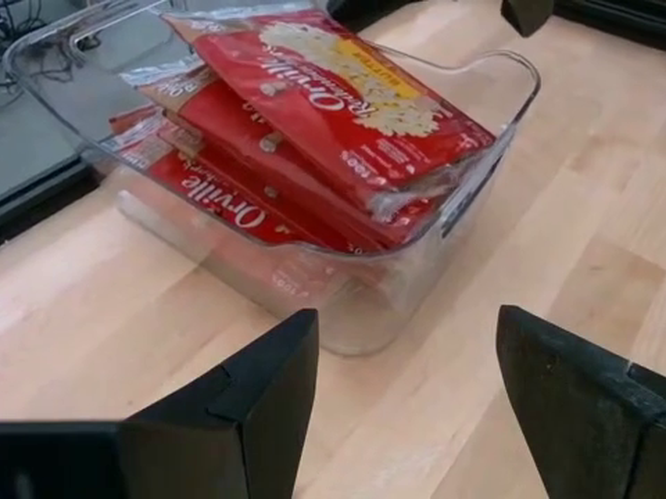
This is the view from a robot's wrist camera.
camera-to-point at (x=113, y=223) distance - 0.317 m
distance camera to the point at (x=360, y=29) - 0.470 m
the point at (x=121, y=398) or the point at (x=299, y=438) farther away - the point at (x=121, y=398)
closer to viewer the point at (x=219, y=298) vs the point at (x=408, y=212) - the point at (x=408, y=212)
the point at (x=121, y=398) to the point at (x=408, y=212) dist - 0.176 m
